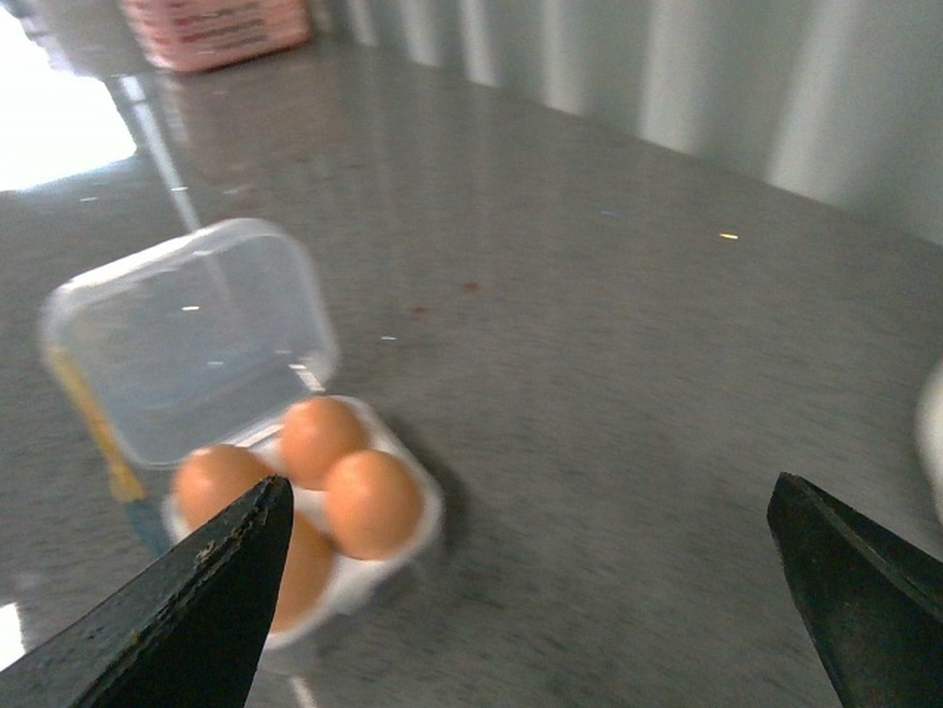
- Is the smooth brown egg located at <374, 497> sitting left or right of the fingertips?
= left
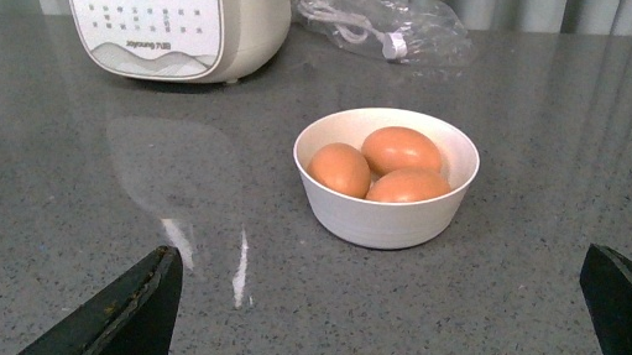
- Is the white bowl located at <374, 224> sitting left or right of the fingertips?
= right
